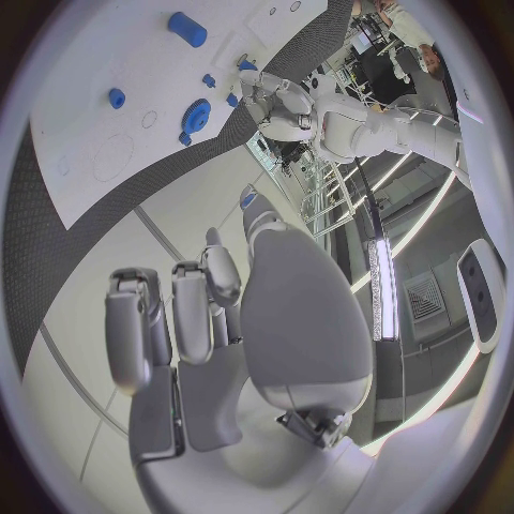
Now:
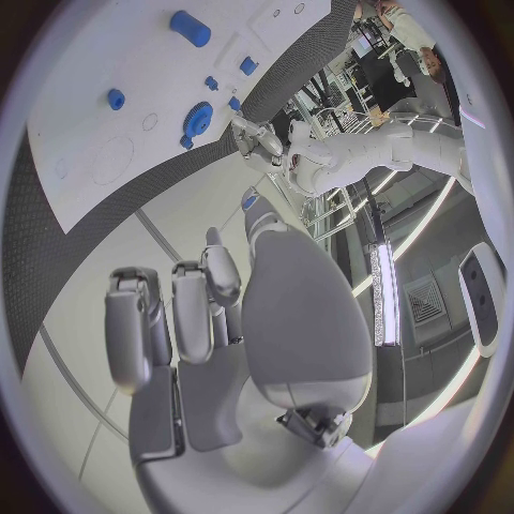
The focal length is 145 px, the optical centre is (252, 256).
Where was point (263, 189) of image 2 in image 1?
[262, 186]
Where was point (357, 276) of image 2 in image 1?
[356, 272]
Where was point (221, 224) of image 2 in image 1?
[220, 220]
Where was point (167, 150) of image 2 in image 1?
[166, 147]
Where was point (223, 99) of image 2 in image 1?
[221, 95]
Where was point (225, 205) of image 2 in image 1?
[224, 201]
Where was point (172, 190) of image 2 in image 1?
[172, 187]
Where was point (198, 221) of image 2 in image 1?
[197, 217]
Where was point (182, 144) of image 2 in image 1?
[181, 140]
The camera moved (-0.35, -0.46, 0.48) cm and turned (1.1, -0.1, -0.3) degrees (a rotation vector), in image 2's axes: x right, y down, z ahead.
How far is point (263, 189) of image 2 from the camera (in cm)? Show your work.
In image 1: (262, 186)
Lens distortion: too large to triangulate
Depth ≈ 143.1 cm
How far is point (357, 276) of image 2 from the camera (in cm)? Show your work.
In image 1: (356, 272)
Lens distortion: too large to triangulate
Depth ≈ 215.0 cm
